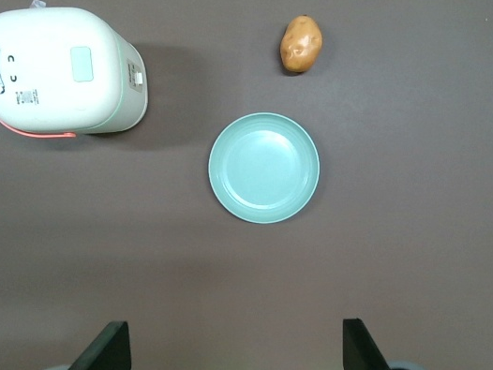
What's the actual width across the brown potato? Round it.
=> roughly 0.07 m
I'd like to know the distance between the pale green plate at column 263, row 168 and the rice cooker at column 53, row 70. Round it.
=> roughly 0.36 m
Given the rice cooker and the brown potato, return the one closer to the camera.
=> the rice cooker
